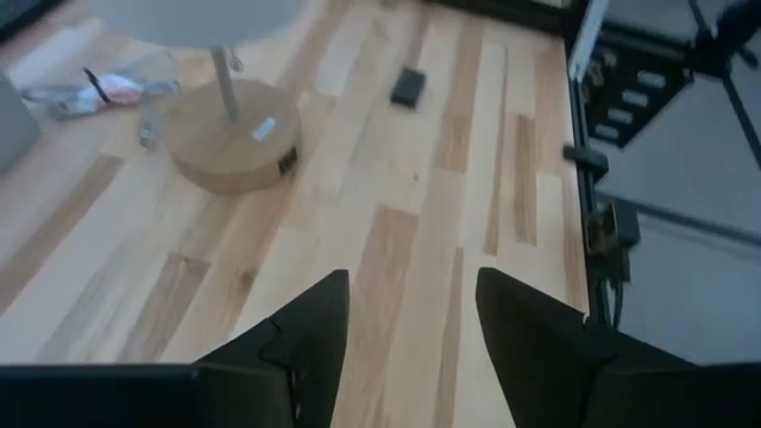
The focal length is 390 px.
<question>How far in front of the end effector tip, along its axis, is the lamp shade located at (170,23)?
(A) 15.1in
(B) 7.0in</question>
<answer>B</answer>
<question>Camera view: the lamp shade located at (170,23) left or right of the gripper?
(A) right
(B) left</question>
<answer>B</answer>
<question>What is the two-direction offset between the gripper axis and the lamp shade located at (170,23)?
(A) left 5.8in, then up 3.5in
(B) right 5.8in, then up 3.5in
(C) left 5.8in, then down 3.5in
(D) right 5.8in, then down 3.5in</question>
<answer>A</answer>
